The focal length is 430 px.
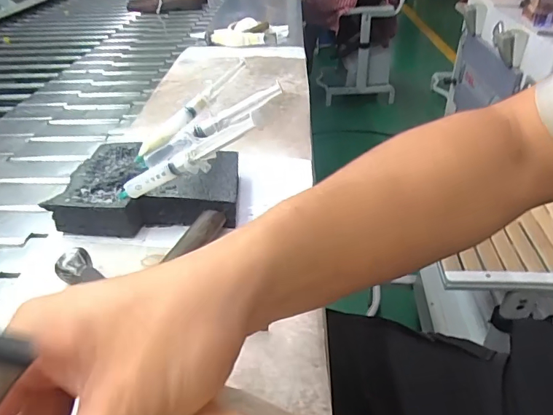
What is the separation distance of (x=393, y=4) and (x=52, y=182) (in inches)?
84.76

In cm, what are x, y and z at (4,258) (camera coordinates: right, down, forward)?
(-29.2, 5.4, 47.0)

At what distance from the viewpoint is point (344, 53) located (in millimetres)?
2580

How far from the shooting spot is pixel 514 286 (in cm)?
71.3

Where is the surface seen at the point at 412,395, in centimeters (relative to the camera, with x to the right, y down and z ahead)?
(14.4, 20.0, 46.2)

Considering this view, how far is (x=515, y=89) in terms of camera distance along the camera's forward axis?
134.7cm

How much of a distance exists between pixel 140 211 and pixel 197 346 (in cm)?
25.6

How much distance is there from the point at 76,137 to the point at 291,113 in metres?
0.36

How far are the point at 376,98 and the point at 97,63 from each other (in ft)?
5.94

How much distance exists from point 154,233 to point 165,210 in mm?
24

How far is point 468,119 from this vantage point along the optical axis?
0.30 meters

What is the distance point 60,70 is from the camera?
1.02 m

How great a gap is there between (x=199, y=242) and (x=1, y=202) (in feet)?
1.14

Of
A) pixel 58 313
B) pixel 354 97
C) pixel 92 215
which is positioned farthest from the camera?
pixel 354 97

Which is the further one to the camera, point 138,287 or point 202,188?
point 202,188

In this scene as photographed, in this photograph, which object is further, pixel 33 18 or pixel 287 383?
pixel 33 18

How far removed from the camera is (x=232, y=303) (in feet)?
0.62

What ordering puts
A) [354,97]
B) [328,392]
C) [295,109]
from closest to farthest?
[328,392]
[295,109]
[354,97]

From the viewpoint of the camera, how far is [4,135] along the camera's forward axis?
0.73 metres

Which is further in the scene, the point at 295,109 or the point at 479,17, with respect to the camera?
the point at 479,17

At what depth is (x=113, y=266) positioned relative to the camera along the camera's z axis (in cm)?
37.8

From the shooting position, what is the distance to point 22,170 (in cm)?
62.9

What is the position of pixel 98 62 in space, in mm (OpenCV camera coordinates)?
(-433, -354, 1058)
